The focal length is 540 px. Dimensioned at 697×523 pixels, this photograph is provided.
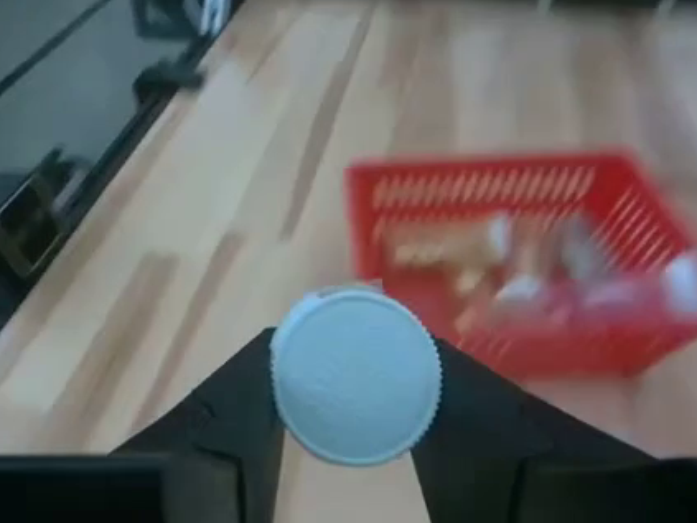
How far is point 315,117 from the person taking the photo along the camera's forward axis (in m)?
0.425

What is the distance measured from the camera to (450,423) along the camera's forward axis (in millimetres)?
80

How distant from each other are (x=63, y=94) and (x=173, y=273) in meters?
2.219

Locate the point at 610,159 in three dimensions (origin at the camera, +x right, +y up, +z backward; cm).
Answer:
(13.8, 5.5, -30.0)

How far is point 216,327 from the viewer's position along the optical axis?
28.7 cm

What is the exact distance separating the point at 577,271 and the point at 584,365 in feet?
0.207

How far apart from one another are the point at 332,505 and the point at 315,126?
28.1cm

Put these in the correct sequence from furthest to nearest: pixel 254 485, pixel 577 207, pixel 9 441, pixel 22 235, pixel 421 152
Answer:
pixel 421 152, pixel 577 207, pixel 22 235, pixel 9 441, pixel 254 485

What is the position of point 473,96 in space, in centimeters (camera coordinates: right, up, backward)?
(10.0, 13.4, -44.7)

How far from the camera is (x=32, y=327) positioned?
0.284 metres

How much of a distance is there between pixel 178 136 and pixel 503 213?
25.1 cm

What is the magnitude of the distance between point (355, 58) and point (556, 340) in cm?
34.2

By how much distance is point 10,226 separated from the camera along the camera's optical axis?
0.279 m

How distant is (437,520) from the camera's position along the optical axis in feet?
0.286

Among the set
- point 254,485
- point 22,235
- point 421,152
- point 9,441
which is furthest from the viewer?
point 421,152

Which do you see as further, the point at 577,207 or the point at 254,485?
the point at 577,207

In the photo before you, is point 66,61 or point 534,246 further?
point 66,61

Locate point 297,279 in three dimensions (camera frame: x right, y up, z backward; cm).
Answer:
(-3.0, -1.0, -31.1)

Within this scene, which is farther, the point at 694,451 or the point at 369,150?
the point at 369,150

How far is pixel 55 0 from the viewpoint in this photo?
272.1cm

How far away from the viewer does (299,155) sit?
39.1 cm

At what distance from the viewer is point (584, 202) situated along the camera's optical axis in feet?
1.039

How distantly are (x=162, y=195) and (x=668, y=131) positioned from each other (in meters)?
0.368
